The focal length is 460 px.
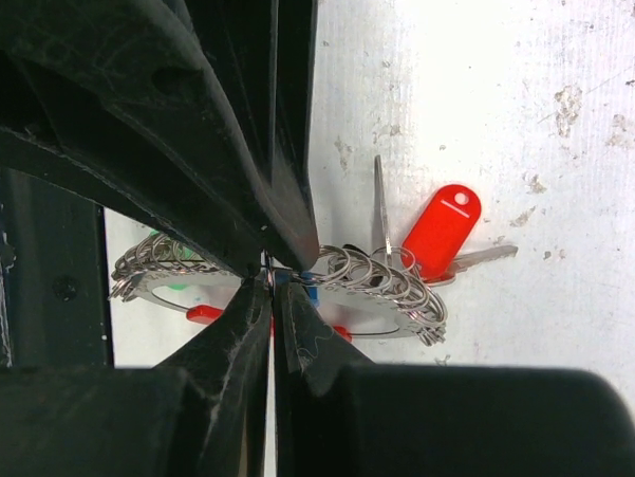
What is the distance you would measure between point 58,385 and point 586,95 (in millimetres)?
235

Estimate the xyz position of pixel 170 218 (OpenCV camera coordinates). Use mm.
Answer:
(-35, -5, 106)

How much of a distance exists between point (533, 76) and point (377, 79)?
0.07 metres

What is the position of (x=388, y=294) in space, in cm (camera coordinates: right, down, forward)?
(2.5, 2.0, 17.0)

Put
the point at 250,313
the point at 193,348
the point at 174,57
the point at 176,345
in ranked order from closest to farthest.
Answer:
the point at 174,57
the point at 193,348
the point at 250,313
the point at 176,345

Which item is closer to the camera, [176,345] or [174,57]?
[174,57]

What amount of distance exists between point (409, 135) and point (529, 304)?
0.10m

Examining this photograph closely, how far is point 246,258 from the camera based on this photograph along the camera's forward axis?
0.13 meters

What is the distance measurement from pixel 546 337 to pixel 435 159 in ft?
0.33

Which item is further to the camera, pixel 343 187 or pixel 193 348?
pixel 343 187

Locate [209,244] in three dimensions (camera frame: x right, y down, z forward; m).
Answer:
(-0.028, 0.002, 0.118)

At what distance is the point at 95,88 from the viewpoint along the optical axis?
2.63 inches

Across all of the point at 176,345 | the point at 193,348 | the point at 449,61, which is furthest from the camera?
the point at 176,345

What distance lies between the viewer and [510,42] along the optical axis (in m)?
0.21

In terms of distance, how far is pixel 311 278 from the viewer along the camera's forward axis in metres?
0.16

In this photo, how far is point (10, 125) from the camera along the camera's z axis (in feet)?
0.24

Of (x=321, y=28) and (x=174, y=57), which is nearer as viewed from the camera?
(x=174, y=57)

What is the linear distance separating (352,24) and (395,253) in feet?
0.35

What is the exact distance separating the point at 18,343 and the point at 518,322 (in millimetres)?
275

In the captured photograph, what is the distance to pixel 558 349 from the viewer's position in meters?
0.23

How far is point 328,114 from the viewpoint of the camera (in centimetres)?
22.0

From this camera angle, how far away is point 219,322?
103 millimetres

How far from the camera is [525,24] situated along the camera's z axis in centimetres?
20.6
